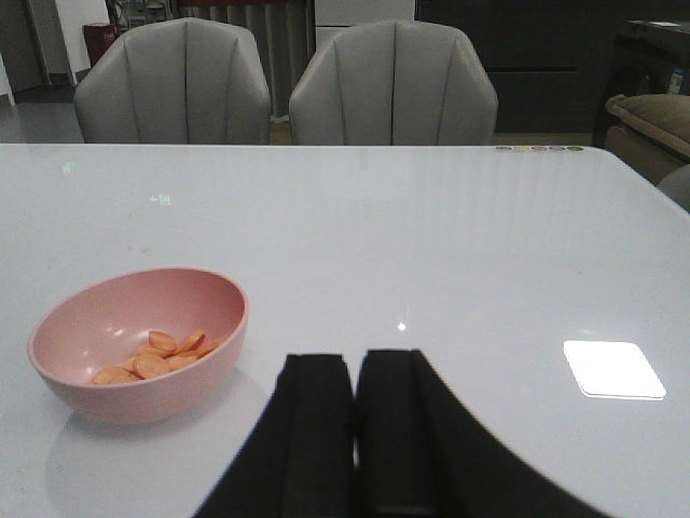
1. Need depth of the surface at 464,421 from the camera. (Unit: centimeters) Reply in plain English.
Looking through the camera, the surface at 464,421 is about 8.6 centimeters away.
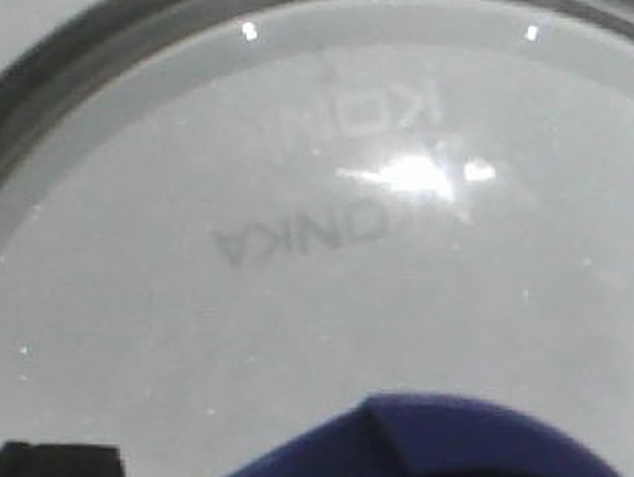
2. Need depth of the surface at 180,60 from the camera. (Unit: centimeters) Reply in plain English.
Looking through the camera, the surface at 180,60 is about 16.0 centimeters away.
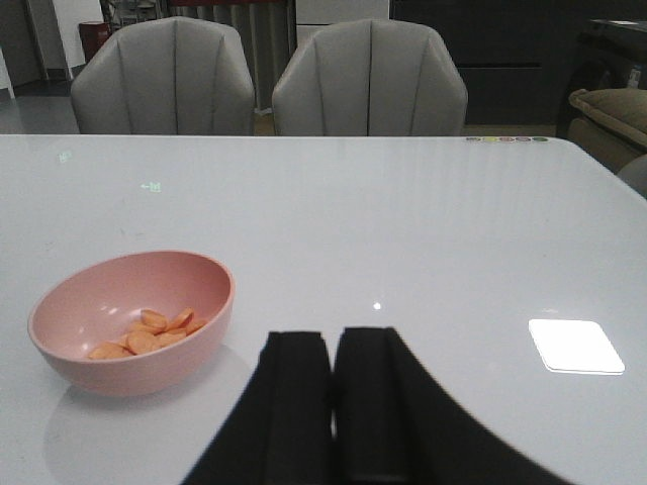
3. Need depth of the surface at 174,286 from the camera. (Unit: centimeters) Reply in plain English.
Looking through the camera, the surface at 174,286 is about 39.9 centimeters away.
